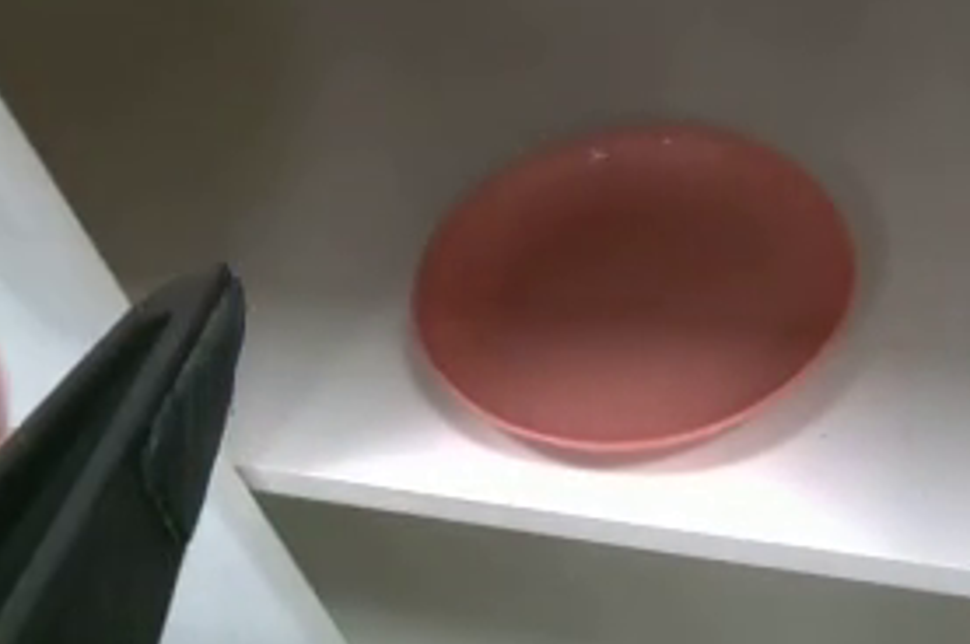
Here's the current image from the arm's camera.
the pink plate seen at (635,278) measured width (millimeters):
157
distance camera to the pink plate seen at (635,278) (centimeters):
42.3
